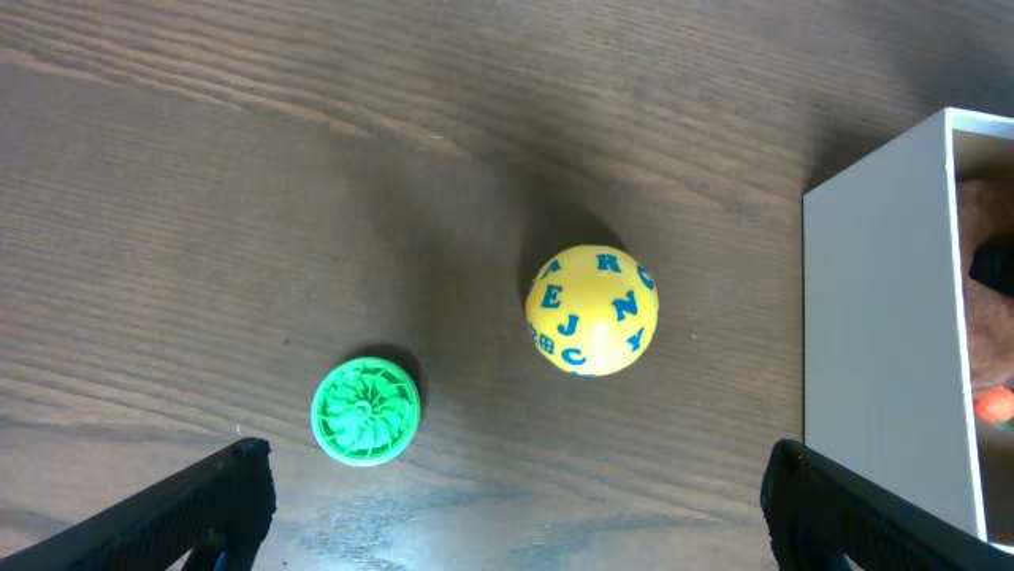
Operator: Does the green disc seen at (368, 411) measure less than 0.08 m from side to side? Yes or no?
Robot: Yes.
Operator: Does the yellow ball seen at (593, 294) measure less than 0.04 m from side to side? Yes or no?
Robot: No.
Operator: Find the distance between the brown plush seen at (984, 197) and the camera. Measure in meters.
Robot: 0.248
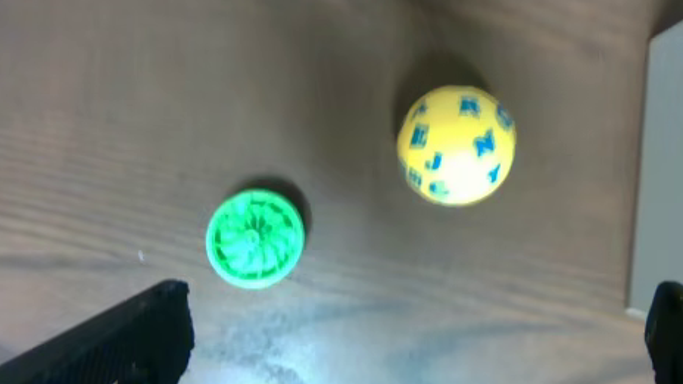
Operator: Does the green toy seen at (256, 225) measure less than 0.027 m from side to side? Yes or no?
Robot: No.
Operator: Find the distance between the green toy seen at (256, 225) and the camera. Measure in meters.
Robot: 0.260
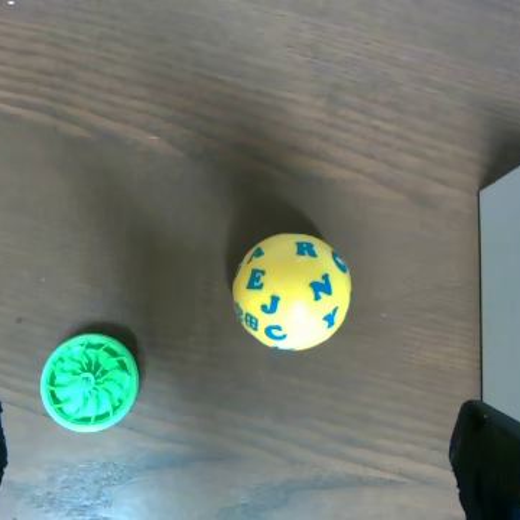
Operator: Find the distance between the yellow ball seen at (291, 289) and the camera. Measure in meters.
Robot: 0.237
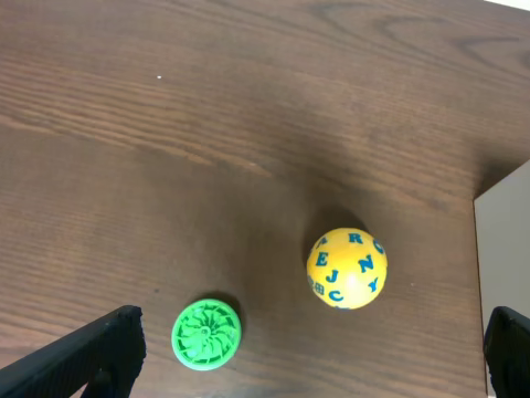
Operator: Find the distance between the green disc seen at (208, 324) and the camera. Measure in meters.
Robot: 0.278
